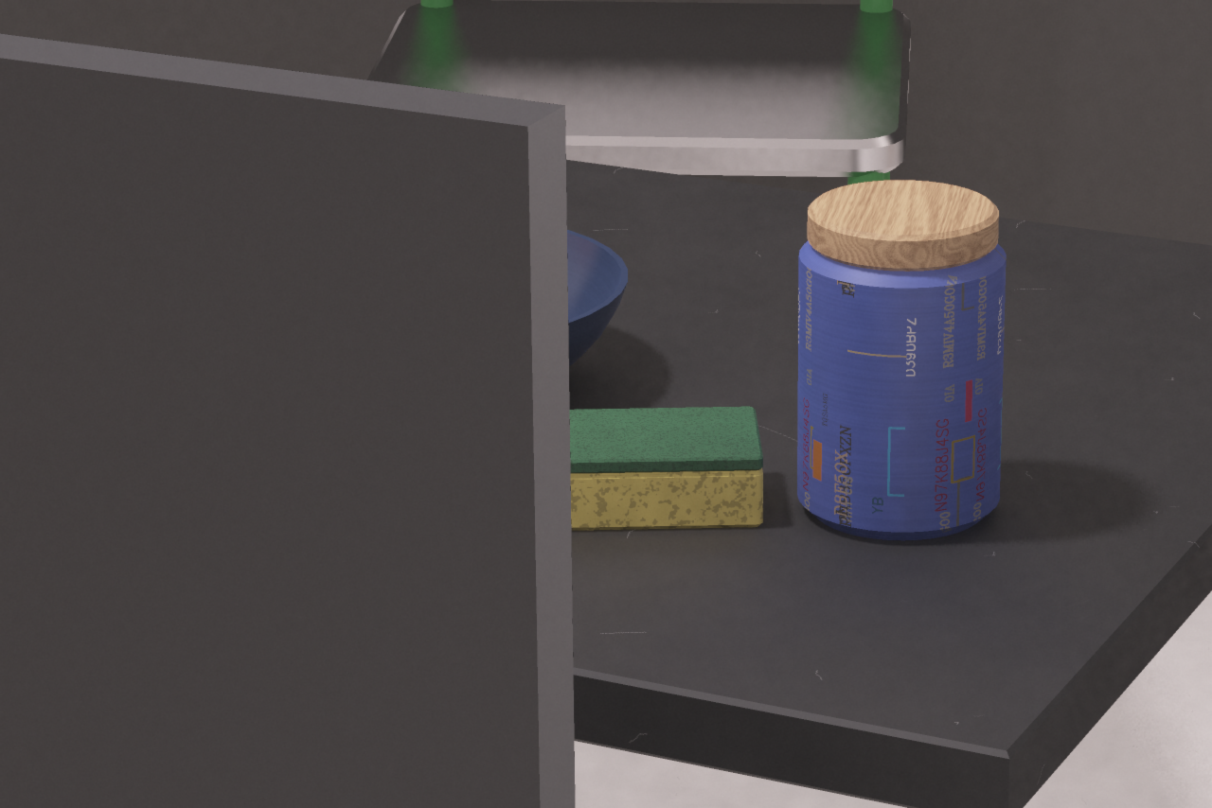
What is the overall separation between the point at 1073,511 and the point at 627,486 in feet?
0.598

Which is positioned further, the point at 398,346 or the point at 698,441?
the point at 698,441

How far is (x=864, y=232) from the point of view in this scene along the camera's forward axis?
5.022ft

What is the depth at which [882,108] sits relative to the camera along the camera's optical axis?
3.108m

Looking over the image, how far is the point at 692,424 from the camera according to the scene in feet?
5.281

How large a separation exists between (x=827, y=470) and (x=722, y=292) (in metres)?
0.303

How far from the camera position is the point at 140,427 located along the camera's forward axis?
103.1 centimetres

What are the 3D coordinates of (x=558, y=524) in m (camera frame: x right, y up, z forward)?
(-0.012, -0.030, 0.998)

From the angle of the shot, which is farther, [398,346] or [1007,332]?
[1007,332]

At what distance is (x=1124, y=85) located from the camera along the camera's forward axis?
157.56 inches

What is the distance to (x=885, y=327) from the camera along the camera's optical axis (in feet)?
5.037

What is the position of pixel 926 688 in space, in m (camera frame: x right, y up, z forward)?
(0.117, -0.104, 1.440)

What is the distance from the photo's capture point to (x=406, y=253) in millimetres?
976

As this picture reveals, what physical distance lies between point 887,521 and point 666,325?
0.280 metres

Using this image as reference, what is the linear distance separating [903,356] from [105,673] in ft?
1.790

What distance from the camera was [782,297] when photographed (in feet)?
6.080

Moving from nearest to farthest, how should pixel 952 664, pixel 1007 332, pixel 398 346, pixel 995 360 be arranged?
pixel 398 346 → pixel 952 664 → pixel 995 360 → pixel 1007 332
